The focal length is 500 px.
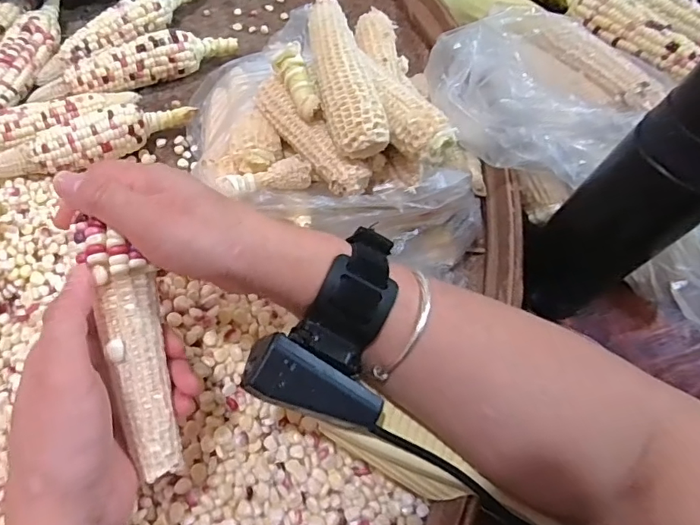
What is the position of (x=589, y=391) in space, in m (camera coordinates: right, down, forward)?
(0.112, 0.060, 0.282)

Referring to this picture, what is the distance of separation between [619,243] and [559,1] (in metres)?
0.349

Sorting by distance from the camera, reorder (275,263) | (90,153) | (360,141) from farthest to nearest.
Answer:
1. (90,153)
2. (360,141)
3. (275,263)

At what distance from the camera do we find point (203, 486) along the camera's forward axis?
329 millimetres

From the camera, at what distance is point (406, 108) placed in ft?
1.138

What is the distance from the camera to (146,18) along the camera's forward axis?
1.659 feet

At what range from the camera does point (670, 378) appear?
0.471 m

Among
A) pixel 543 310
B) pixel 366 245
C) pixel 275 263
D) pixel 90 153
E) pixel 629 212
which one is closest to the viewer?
pixel 275 263

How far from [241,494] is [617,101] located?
434 millimetres

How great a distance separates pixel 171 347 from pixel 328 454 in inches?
5.54

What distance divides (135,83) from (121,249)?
0.307 metres

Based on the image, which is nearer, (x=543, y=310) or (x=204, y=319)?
(x=204, y=319)

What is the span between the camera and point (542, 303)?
46.7 centimetres

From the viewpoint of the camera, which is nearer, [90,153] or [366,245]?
[366,245]

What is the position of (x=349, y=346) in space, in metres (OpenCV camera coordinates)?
(-0.003, 0.042, 0.275)

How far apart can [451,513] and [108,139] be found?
15.23 inches

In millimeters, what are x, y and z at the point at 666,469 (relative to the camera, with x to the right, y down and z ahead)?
(142, 93, 282)

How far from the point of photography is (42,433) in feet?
0.674

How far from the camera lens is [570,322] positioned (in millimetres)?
467

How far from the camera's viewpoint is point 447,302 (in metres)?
0.284

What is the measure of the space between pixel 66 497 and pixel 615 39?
2.047ft

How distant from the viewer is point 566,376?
0.279 m

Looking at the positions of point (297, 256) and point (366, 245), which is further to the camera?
point (366, 245)
